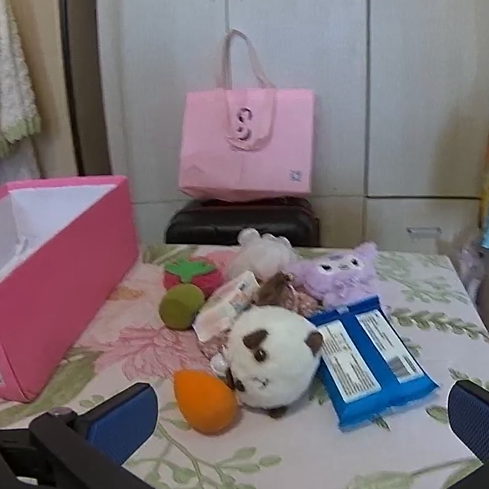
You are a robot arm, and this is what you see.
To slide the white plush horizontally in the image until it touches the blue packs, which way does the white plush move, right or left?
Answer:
Right.
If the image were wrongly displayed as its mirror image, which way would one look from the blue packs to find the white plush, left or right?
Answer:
Right.
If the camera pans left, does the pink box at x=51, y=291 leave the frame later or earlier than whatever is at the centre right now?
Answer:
Later.
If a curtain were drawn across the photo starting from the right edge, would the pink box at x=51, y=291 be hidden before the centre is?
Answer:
No.
